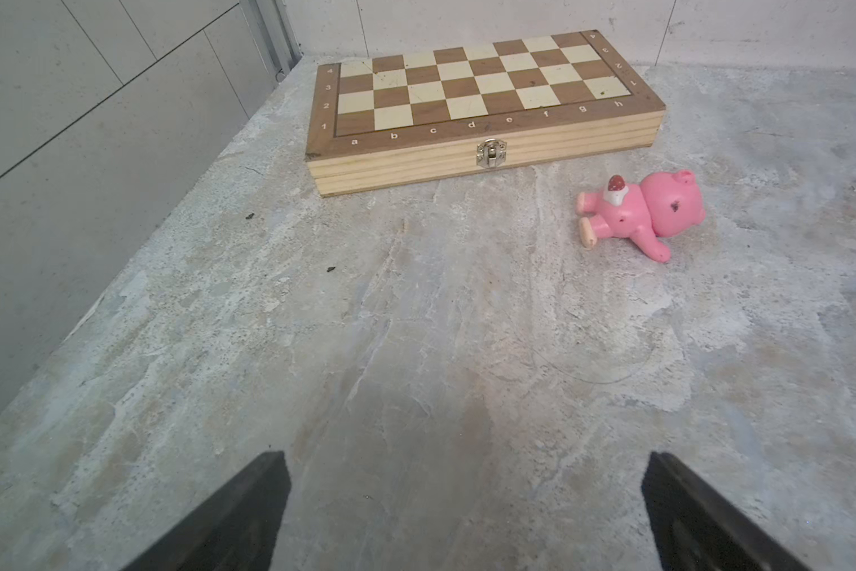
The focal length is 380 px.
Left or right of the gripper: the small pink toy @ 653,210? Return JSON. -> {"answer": "right"}
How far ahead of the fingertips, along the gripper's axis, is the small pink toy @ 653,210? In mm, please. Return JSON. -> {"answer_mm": 129}
